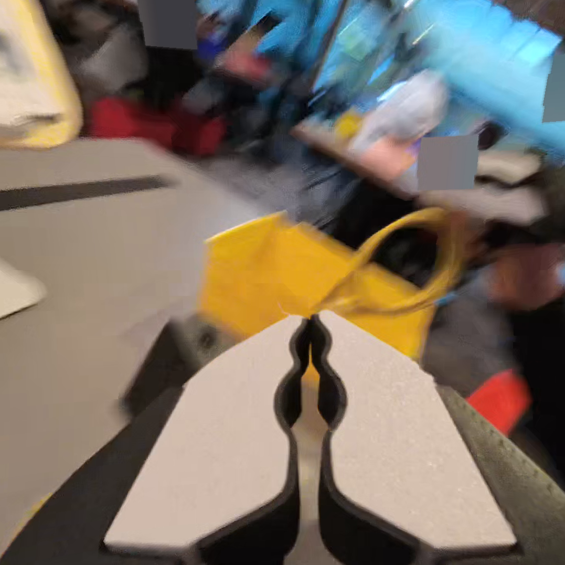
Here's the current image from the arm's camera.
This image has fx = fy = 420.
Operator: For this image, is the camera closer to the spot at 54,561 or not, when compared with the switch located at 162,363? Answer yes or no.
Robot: Yes
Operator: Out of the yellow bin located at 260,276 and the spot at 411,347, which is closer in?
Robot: The yellow bin located at 260,276 is closer.
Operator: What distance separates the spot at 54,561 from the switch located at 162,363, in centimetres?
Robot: Just about 33.8 cm.
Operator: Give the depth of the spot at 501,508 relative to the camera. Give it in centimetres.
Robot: Estimated at 6.0 cm.
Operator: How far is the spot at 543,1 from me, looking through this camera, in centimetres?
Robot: Depth: 451.6 cm.
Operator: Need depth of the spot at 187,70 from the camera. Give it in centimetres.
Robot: Somewhere near 345.8 cm.
